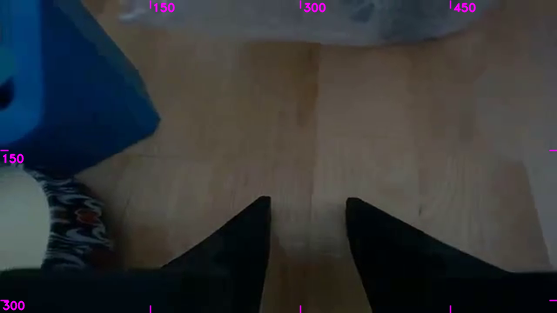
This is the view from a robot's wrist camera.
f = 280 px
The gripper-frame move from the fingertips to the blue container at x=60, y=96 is eight centimetres left, four centimetres up and zero centimetres back.
